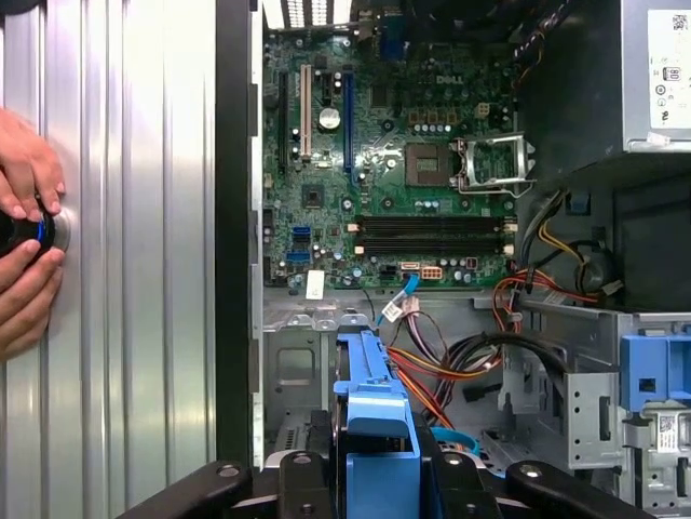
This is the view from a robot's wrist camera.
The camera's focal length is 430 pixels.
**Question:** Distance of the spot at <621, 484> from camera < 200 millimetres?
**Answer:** no

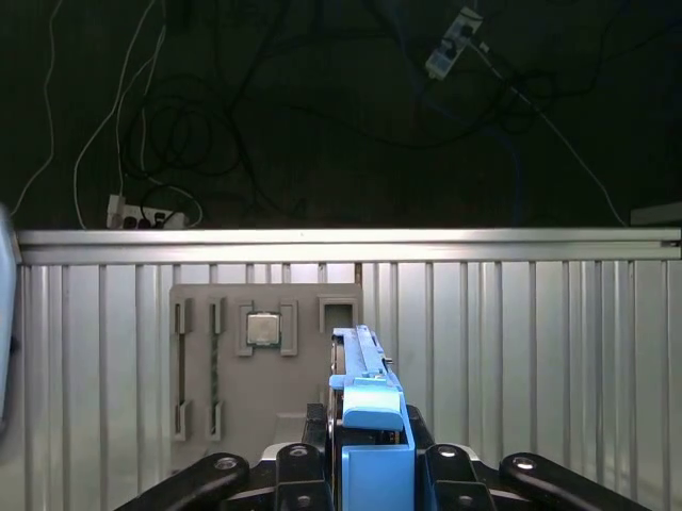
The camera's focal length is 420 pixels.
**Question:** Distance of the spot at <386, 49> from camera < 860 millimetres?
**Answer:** no

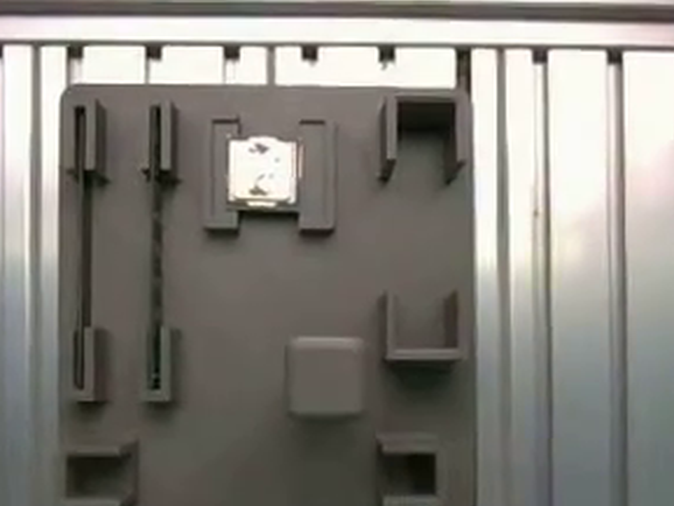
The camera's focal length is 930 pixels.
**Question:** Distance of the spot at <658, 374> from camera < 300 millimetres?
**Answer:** no

